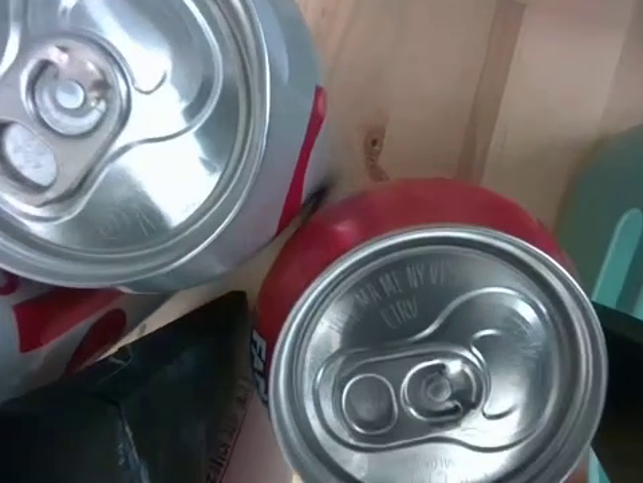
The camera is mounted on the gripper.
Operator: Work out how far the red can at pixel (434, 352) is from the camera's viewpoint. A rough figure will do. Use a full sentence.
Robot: The camera's distance to the red can at pixel (434, 352) comes out to 3 inches.
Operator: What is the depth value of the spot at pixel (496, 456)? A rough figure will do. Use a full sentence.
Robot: Measured from the camera, the spot at pixel (496, 456) is 3 inches away.
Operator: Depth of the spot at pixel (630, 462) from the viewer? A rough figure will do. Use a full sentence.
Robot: The camera's distance to the spot at pixel (630, 462) comes out to 3 inches.
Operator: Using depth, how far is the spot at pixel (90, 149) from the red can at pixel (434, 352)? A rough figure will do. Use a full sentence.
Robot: As the crow flies, the spot at pixel (90, 149) to the red can at pixel (434, 352) is 2 inches.
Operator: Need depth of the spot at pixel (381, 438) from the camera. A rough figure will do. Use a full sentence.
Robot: The camera sees the spot at pixel (381, 438) at a depth of 3 inches.
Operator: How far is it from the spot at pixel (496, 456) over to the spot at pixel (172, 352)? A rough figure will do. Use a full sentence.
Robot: The 3D distance between the spot at pixel (496, 456) and the spot at pixel (172, 352) comes to 2 inches.
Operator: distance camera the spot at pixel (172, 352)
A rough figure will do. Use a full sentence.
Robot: The camera sees the spot at pixel (172, 352) at a depth of 3 inches.
